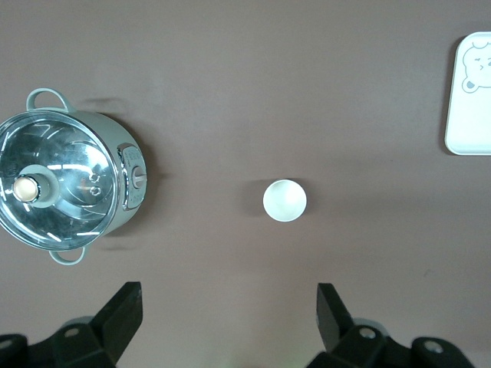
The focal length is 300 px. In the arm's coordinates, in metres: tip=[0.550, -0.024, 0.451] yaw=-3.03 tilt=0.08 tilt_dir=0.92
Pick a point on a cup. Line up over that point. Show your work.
Cup: at (285, 198)
Where the gripper would land: (255, 184)
Offset right in the image ≈ 0.057 m
Offset up in the image ≈ -0.015 m
Image right, in the arm's axes = (cos(yaw), sin(yaw)) = (cos(-3.03), sin(-3.03)) = (-0.994, -0.111)
Image up, in the arm's axes = (-sin(yaw), cos(yaw)) = (0.111, -0.994)
Move = offset right · image right + offset up · image up = 0.057 · (-0.994, -0.111) + (-0.015) · (0.111, -0.994) = (-0.058, 0.009) m
New position = tip + move = (0.550, -0.024) + (-0.058, 0.009) = (0.492, -0.015) m
Distance to move = √((-0.058)² + 0.009²) = 0.059 m
Lined up to begin with (within 0.02 m)? 0.059 ≥ 0.02, so no
